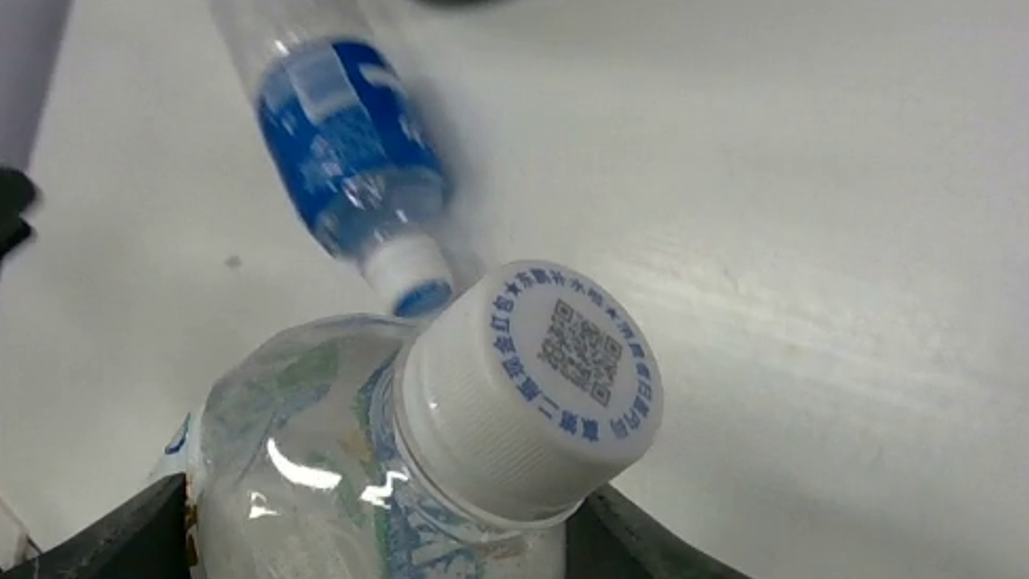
Input: How wide is the white cap near 531,383, for grasping purposes in inches?
Output: Somewhere near 1.3 inches.
Input: Quick check: how far is the bottle near 358,165 from the white cap near 531,383 in inches?
Output: Around 9.2 inches.
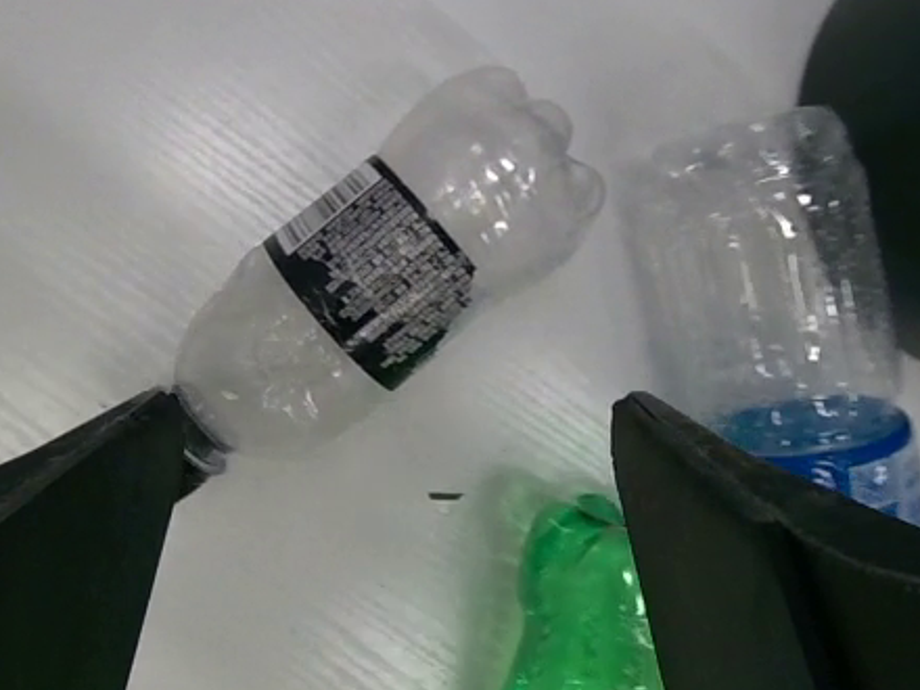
Input: How wide is the black label, for grasping purposes in inches?
Output: Somewhere near 2.0 inches.
Input: Quick check: how far is the blue-labelled bottle near 768,323 from the black label near 373,266 in inches?
Output: Around 4.8 inches.
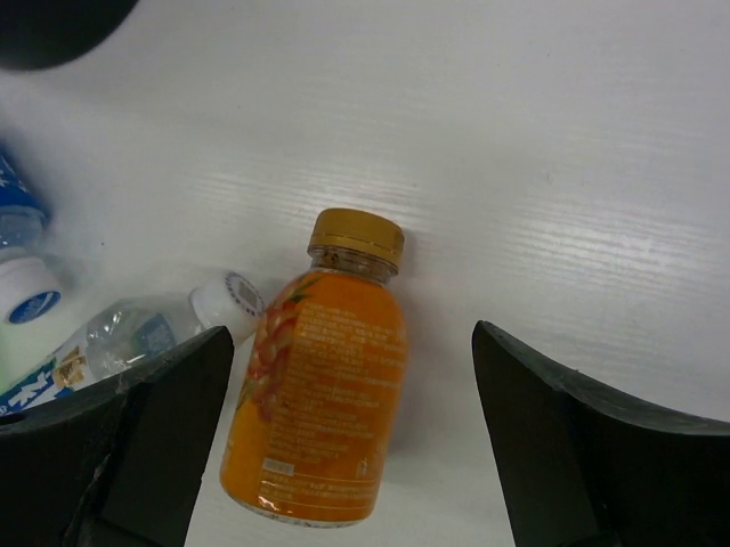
Input: How wide is the bottle near 321,392, for grasping purposes in inches?
Output: Somewhere near 2.3 inches.
Input: Quick check: how far is the bottle near 321,392 from the white cap near 29,287 in inches?
Output: Around 6.5 inches.
